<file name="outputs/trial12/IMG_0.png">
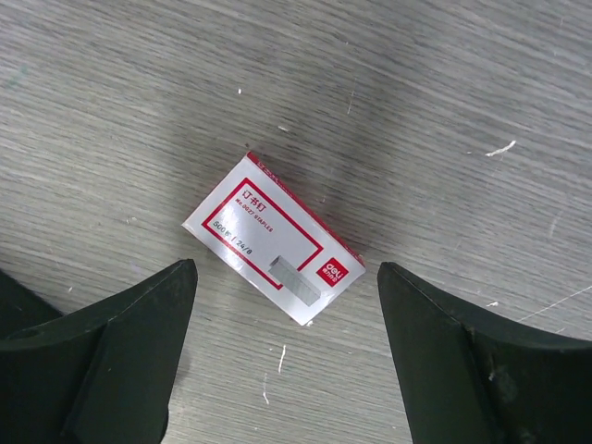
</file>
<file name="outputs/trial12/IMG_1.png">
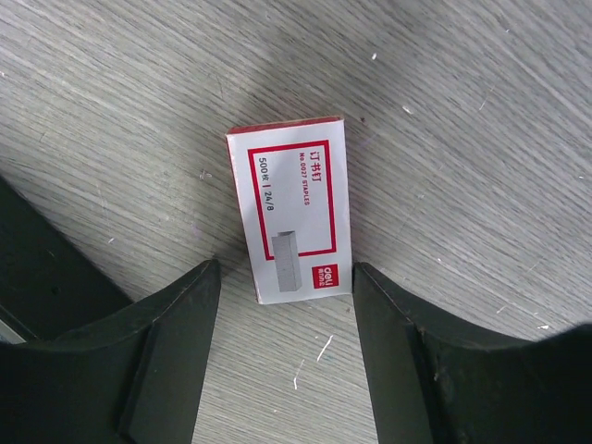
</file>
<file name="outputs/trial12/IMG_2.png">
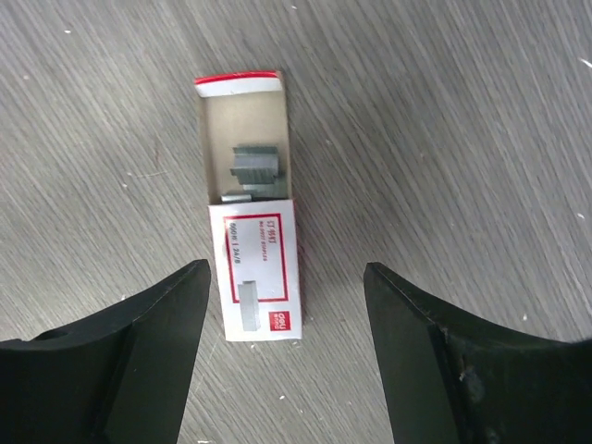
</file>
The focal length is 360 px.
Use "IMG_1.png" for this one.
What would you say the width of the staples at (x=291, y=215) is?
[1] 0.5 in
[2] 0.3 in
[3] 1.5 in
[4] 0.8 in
[3]
